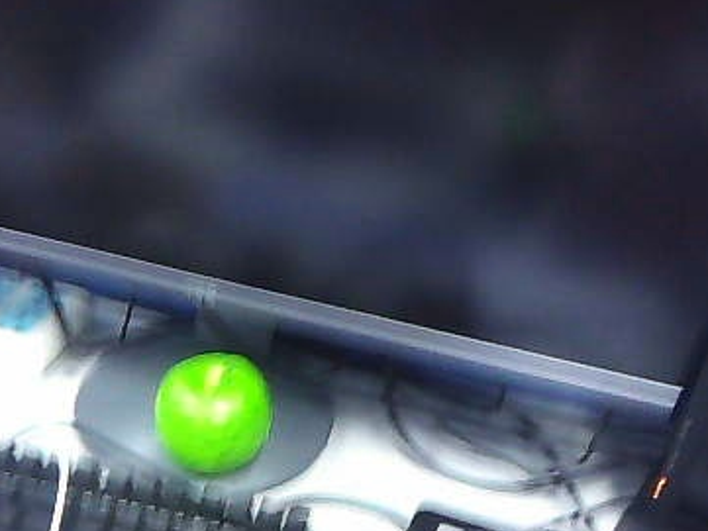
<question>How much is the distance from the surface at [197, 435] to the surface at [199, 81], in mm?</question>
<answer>223 millimetres</answer>
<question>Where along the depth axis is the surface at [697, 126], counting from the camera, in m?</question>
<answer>0.475 metres</answer>
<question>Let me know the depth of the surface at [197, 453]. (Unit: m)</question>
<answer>0.573 metres</answer>
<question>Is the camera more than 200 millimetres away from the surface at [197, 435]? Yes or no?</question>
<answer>yes</answer>
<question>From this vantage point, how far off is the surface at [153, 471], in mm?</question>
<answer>605 millimetres</answer>
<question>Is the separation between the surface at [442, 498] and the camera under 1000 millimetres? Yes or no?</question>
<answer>yes</answer>
